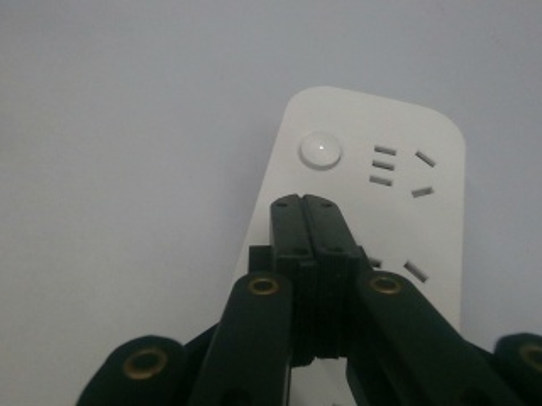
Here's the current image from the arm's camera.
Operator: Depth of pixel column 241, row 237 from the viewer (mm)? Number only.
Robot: 150
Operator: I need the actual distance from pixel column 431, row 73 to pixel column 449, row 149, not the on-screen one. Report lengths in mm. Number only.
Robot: 80
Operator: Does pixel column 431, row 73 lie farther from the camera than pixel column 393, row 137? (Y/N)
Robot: Y
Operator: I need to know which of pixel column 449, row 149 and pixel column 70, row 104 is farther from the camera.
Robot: pixel column 70, row 104
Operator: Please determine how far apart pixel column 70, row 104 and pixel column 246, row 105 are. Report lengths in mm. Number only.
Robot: 86
